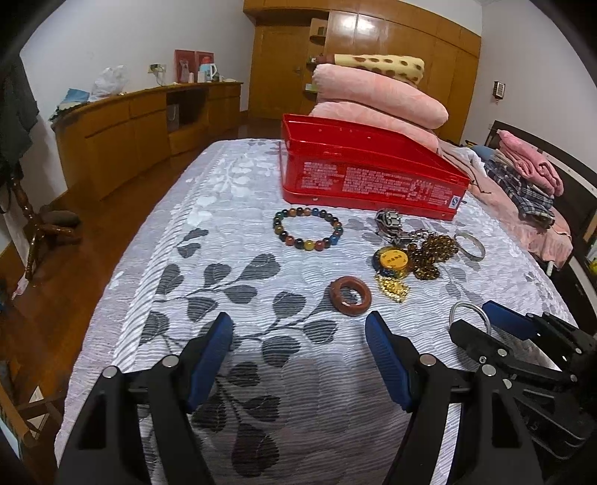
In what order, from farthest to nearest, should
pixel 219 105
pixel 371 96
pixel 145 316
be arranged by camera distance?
pixel 219 105, pixel 371 96, pixel 145 316

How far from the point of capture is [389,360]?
0.263 ft

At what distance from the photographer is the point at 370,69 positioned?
2.467 feet

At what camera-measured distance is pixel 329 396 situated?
0.325 feet

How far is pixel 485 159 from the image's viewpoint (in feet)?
4.676

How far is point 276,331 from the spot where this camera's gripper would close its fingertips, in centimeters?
1.6

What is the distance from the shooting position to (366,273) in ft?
0.566

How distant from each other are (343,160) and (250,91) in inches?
163.31

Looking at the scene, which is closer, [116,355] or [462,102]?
[116,355]

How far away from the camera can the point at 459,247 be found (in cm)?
21.8

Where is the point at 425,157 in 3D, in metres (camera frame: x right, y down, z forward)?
(0.222, -0.169, 0.333)

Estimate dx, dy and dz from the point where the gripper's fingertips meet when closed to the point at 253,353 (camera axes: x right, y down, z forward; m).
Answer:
(-0.024, 0.018, -0.018)

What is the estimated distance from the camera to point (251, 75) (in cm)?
301.4

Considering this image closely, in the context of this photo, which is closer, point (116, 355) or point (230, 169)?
point (116, 355)

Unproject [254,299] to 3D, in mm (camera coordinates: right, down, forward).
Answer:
(-28, 29, 141)

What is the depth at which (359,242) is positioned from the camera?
0.656 ft

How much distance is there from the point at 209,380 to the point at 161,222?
16.8cm

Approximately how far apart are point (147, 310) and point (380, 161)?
24.0cm

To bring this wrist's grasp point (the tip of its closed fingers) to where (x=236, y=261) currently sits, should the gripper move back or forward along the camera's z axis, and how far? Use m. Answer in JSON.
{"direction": "forward", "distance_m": 0.035}

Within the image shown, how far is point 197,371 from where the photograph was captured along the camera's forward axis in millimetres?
69

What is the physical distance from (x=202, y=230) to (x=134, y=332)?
0.106m

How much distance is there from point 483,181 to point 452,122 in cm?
277.7

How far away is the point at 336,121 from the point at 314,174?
0.238 m

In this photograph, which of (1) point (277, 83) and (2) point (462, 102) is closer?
(2) point (462, 102)

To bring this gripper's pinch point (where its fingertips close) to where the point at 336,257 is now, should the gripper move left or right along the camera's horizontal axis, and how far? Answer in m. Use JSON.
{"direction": "right", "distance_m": 0.031}

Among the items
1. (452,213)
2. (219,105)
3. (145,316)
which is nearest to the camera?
(145,316)

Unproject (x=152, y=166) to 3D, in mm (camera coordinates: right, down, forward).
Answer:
(-1102, -662, 1377)
